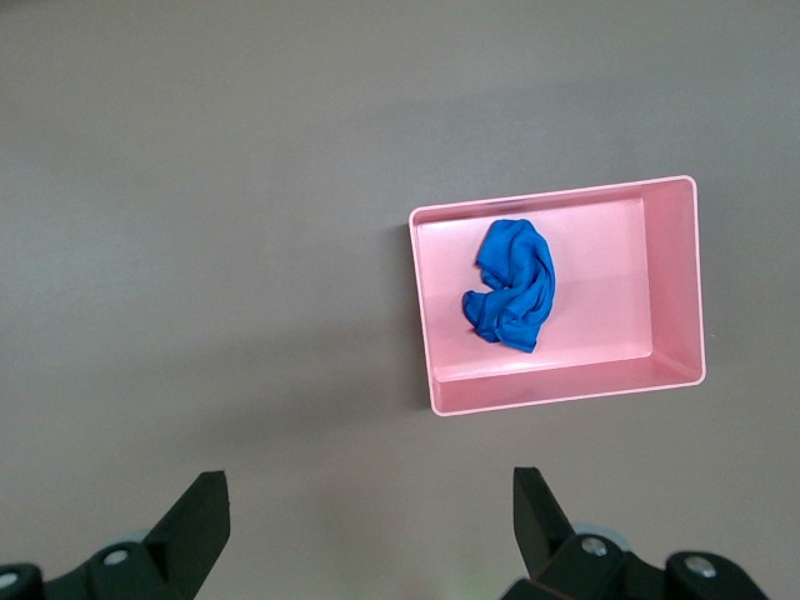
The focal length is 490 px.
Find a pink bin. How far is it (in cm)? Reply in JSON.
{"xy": [623, 328], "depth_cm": 64.8}
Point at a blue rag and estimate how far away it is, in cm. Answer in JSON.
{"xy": [515, 261], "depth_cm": 59.7}
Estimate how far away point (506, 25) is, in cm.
59.5
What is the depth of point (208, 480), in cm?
14.2
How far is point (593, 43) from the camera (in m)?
0.598
